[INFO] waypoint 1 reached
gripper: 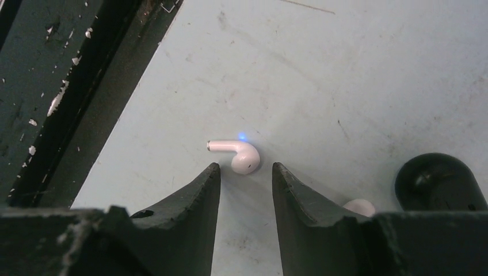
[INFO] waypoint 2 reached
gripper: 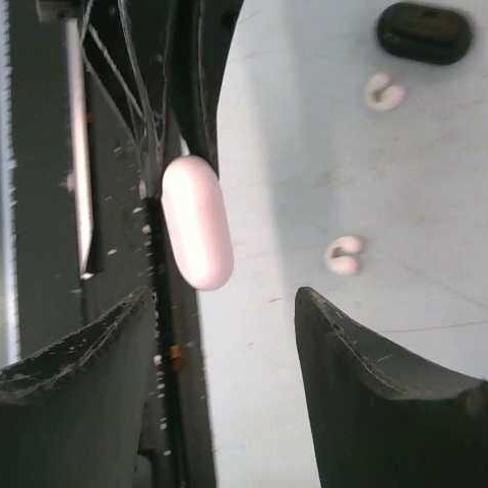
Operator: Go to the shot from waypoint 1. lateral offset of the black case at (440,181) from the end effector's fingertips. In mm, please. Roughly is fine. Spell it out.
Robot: Right by one hundred three millimetres.
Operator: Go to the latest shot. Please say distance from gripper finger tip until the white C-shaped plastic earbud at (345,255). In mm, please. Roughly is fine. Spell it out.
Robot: One hundred seventy-seven millimetres.
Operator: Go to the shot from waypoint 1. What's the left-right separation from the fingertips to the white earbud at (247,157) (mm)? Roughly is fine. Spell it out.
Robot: Right by two millimetres.
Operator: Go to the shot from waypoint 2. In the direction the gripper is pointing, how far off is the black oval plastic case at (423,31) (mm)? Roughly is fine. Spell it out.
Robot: Two hundred twenty-two millimetres.
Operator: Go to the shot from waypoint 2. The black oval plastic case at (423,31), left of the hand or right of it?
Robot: Right.
